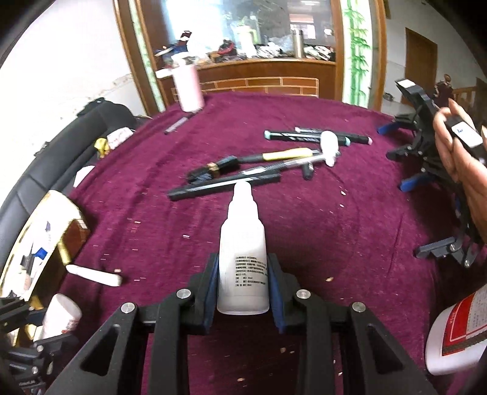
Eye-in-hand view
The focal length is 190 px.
The breadth of the white dropper bottle at (242, 287) is about 2.8cm.
The distance between the lens and the white dropper bottle at (242, 287) is 9.3cm.
